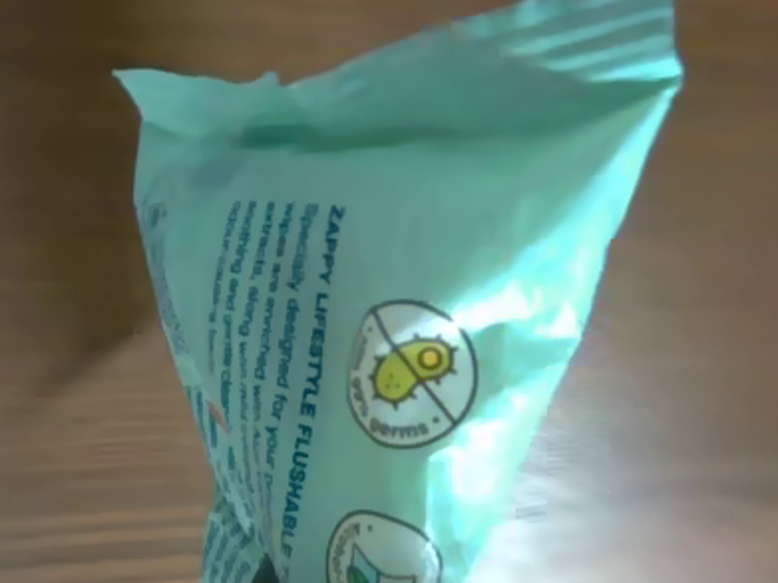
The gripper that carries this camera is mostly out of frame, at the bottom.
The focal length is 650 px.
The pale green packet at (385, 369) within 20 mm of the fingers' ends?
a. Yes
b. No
b
